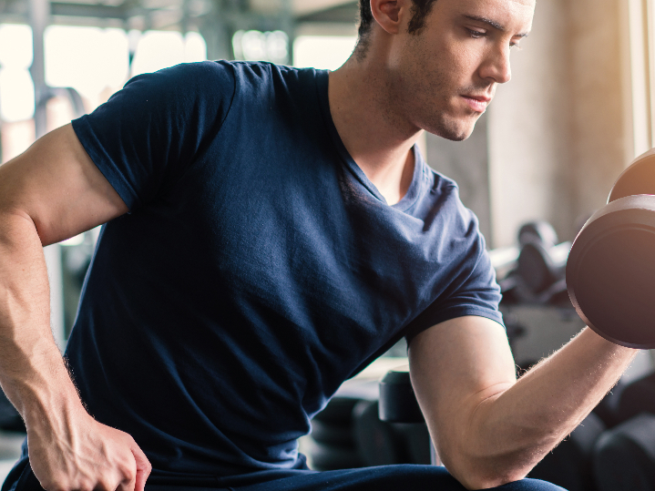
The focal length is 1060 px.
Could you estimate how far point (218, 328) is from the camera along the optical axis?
1343 mm

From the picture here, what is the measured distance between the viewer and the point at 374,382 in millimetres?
3313

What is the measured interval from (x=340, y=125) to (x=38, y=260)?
441 millimetres

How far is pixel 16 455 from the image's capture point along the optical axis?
4787 millimetres

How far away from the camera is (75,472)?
1165 millimetres

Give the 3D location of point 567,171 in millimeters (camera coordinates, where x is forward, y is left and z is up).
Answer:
(3733, -853, 263)

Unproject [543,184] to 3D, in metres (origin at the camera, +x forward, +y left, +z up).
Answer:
(3.71, -0.76, 0.22)

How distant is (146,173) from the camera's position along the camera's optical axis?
1.30 metres

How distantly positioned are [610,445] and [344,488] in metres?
1.34

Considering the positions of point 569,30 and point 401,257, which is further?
point 569,30

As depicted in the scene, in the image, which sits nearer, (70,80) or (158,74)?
(158,74)

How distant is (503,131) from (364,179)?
2.30m

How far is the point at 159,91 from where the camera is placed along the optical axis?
4.30 ft

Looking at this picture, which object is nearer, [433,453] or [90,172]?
[90,172]

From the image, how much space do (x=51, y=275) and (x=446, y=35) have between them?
7.06 ft

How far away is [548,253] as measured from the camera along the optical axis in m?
2.79

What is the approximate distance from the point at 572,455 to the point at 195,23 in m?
3.23

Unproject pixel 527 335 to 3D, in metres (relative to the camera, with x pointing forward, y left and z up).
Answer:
(3.66, -0.70, -0.31)

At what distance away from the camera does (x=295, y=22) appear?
4.82 m

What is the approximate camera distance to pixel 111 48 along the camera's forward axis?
17.4ft

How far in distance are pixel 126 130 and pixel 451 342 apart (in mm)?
516

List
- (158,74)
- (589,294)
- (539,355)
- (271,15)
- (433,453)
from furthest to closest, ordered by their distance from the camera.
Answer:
1. (271,15)
2. (539,355)
3. (433,453)
4. (158,74)
5. (589,294)

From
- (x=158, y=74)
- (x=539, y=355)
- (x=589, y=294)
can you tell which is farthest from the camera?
(x=539, y=355)
